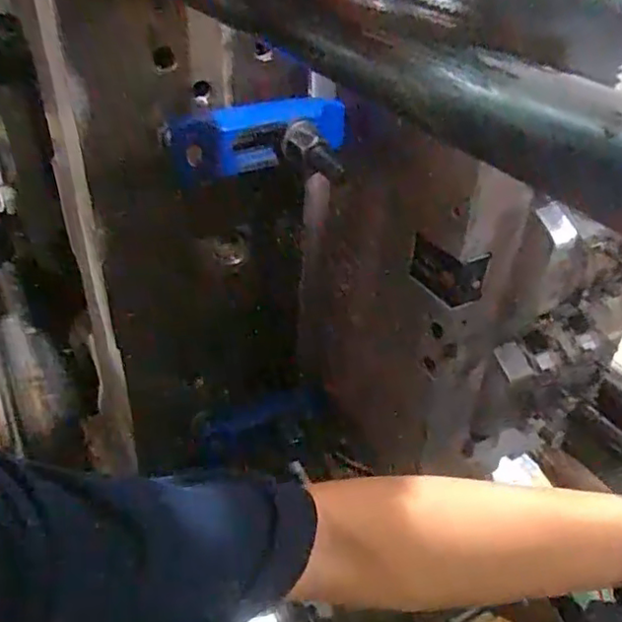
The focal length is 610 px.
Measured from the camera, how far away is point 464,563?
13.35 inches

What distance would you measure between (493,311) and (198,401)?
0.30 metres

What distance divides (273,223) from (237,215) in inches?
1.22

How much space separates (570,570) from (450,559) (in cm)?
6.5

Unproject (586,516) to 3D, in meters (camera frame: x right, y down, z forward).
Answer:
(0.152, 0.113, 0.336)

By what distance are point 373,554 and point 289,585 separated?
0.05 metres

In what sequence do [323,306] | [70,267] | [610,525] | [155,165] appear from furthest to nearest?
1. [70,267]
2. [323,306]
3. [155,165]
4. [610,525]

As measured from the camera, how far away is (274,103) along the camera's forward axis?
41.6 centimetres

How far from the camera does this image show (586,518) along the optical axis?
1.099ft

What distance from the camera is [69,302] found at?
1.06m

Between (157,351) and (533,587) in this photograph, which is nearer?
(533,587)

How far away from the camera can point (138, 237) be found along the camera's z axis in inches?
20.52

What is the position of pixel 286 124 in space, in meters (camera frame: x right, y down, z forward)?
(-0.017, -0.132, 0.425)

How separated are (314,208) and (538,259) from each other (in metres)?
0.18

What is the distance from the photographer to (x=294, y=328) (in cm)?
56.1

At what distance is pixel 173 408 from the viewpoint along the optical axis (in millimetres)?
600

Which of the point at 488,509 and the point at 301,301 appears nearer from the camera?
the point at 488,509

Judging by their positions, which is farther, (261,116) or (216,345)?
(216,345)

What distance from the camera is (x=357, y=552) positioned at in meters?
0.34

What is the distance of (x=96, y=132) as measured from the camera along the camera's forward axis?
441 mm

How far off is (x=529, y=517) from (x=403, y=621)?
1.11 m

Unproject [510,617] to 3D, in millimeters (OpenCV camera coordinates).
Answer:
(431, 662, 1327)

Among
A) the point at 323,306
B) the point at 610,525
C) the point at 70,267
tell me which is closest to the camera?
the point at 610,525
